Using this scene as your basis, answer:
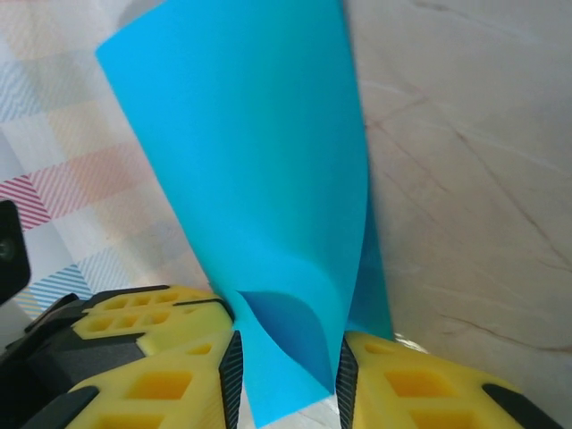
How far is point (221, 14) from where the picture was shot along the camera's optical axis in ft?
0.269

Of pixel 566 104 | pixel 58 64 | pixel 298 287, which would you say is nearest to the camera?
pixel 566 104

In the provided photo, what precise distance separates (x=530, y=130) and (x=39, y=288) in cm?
72.6

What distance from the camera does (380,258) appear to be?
82mm

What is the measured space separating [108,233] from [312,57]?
0.887 feet

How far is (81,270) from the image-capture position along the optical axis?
0.562m

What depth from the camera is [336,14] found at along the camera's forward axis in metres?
0.063

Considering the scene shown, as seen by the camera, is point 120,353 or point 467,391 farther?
point 120,353

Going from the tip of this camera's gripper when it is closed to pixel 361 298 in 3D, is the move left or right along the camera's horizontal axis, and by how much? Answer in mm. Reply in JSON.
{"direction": "right", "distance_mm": 20}

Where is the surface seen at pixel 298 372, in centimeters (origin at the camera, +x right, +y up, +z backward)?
(0.6, -6.2, -13.8)

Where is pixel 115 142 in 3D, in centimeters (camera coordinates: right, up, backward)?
(-8.5, 3.8, -18.0)

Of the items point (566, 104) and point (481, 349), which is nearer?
point (566, 104)

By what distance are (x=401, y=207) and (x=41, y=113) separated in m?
0.311

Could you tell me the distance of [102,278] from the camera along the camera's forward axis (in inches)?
17.09

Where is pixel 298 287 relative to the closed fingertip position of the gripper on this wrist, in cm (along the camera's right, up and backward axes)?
(0.4, 1.3, -1.8)

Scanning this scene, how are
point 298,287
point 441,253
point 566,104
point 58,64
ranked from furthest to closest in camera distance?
point 58,64 → point 298,287 → point 441,253 → point 566,104

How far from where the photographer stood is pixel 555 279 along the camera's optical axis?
57mm

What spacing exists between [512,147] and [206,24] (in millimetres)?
74

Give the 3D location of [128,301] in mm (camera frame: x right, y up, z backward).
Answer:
(-74, -41, -168)

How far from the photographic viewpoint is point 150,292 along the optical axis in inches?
6.89

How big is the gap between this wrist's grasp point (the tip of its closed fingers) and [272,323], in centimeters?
4.2

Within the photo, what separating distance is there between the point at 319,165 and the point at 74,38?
146 millimetres

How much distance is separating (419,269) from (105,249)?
0.329m

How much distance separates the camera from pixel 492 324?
69 millimetres

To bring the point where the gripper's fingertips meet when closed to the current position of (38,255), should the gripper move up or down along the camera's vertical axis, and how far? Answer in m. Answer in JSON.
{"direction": "down", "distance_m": 0.033}

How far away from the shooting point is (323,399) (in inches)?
5.29

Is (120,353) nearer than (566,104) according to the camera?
No
